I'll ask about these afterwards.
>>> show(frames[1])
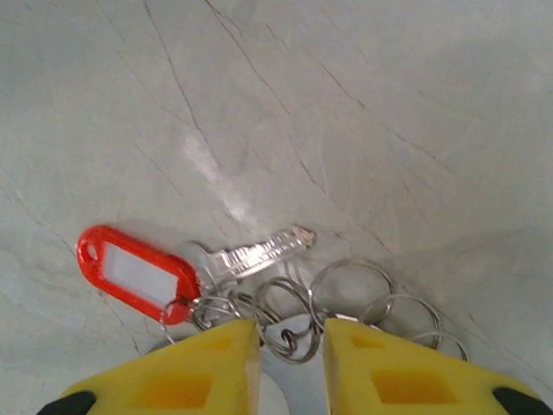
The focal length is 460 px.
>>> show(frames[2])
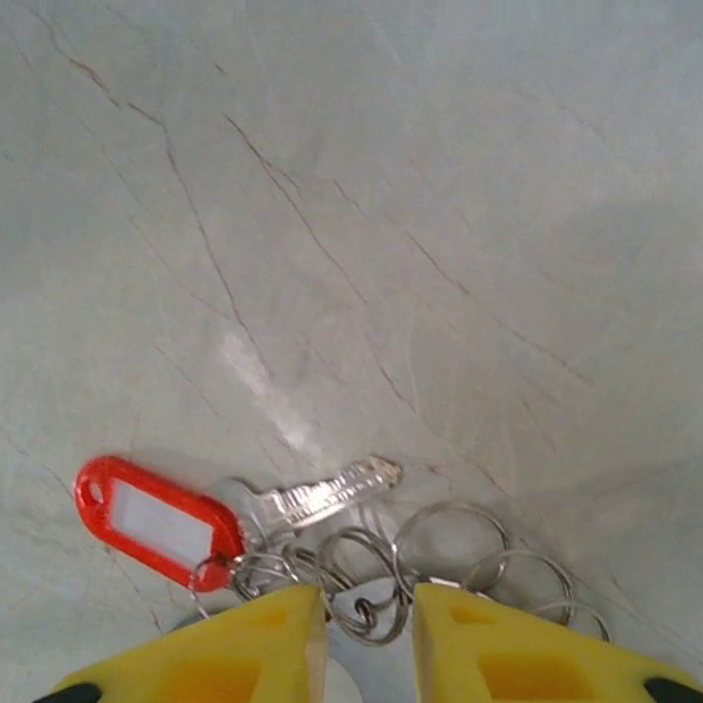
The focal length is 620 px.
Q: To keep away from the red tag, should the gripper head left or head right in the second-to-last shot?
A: right
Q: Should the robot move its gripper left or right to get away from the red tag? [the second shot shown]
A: right
